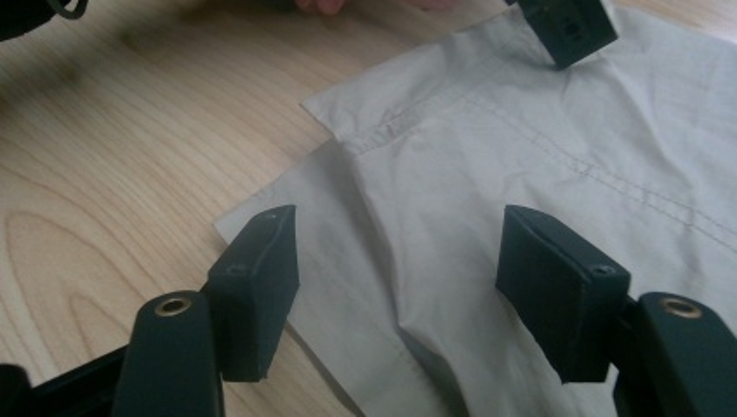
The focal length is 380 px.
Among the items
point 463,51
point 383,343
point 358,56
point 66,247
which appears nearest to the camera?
point 383,343

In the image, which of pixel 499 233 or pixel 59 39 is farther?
pixel 59 39

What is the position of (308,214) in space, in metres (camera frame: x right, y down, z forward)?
(-0.016, 0.002, 0.104)

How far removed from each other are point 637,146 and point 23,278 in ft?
0.61

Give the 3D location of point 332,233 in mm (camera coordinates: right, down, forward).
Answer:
(-9, 7, 99)

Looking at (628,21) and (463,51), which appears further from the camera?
(628,21)

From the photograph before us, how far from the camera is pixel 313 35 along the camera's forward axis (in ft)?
0.56

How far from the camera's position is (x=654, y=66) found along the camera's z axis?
0.15 metres

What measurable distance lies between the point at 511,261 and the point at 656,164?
60 mm

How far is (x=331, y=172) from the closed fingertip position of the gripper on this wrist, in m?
0.03

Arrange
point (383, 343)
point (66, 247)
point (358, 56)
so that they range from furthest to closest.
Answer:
1. point (358, 56)
2. point (66, 247)
3. point (383, 343)

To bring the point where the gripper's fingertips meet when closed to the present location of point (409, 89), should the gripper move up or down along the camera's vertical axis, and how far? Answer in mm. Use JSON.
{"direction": "up", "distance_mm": 49}

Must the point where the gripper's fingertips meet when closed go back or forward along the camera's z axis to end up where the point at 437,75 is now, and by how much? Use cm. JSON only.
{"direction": "forward", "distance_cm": 2.7}

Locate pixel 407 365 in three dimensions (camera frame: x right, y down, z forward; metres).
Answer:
(0.009, 0.035, 0.084)

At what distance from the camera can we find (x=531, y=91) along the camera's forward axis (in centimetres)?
13.8

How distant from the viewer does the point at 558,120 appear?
126 mm

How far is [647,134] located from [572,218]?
4.6 centimetres

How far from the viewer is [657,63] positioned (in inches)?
6.04

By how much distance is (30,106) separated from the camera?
141 mm

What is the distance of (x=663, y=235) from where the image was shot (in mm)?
94

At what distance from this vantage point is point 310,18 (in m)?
0.18

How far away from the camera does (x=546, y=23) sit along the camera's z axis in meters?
0.14

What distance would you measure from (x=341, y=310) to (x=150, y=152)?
0.09 m

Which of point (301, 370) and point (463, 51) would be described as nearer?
point (301, 370)

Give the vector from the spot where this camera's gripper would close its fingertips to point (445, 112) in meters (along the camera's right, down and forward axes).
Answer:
(0.018, -0.040, 0.018)

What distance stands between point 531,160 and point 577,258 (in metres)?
0.05

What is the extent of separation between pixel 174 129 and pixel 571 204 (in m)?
0.13
